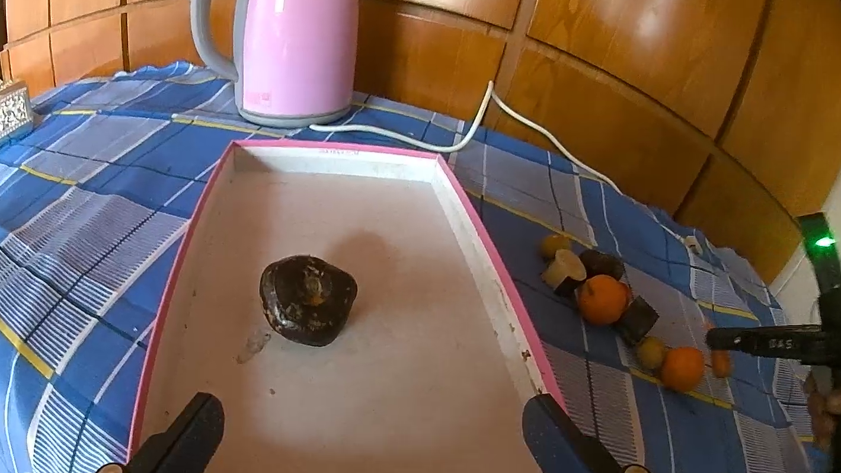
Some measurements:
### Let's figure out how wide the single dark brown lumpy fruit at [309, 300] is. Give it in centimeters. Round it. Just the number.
5

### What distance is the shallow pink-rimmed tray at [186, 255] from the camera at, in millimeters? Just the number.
186

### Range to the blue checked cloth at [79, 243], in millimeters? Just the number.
208

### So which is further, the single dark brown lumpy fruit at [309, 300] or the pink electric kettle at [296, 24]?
pink electric kettle

